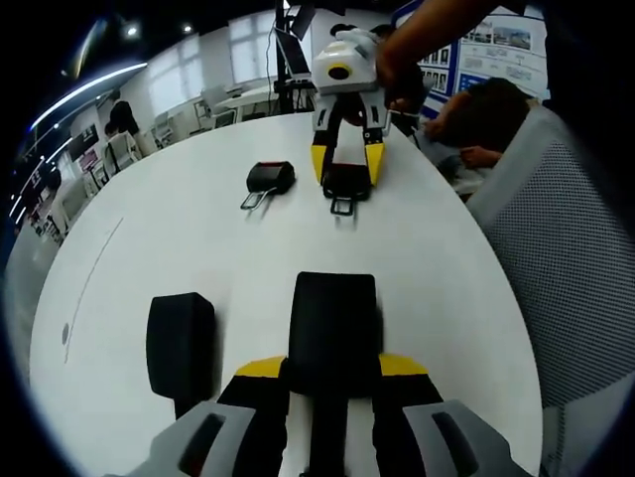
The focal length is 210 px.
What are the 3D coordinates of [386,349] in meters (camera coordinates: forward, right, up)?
(0.121, 0.038, -0.061)

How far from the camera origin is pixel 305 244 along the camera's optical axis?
18.0 centimetres

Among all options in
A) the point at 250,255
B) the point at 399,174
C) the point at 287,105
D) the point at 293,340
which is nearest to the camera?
the point at 293,340

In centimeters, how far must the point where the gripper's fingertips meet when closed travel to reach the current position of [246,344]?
5.8

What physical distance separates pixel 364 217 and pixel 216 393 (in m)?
0.194

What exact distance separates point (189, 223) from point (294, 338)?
202mm

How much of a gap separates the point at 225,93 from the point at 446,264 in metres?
2.681

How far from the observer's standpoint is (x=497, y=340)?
0.367 ft

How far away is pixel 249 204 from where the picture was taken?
221 millimetres

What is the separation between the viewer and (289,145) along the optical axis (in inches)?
13.11

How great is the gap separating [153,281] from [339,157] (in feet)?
0.956

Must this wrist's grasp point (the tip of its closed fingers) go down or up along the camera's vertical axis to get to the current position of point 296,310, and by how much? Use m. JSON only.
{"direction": "up", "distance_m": 0.029}

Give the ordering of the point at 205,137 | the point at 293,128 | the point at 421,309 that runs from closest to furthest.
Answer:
the point at 421,309, the point at 293,128, the point at 205,137

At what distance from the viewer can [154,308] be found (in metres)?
0.107

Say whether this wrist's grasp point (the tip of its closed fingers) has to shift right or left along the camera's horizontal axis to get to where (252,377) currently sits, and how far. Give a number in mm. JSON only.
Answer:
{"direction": "left", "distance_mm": 36}

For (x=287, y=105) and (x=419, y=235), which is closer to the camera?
(x=419, y=235)

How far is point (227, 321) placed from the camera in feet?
0.446

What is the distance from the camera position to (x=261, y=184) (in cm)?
22.1

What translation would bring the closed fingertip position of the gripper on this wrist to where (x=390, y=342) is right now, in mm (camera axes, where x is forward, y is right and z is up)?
(8, 38, 1)

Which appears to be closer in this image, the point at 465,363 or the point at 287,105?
the point at 465,363

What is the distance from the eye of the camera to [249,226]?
7.85 inches

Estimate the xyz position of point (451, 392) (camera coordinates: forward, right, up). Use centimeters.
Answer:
(9.6, 8.1, -8.9)

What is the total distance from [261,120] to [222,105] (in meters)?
1.522

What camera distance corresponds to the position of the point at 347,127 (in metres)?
0.394

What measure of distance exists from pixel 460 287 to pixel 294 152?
30.0 centimetres

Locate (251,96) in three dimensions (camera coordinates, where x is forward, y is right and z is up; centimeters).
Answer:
(133.3, -64.1, 133.6)

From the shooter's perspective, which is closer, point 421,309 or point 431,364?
point 431,364
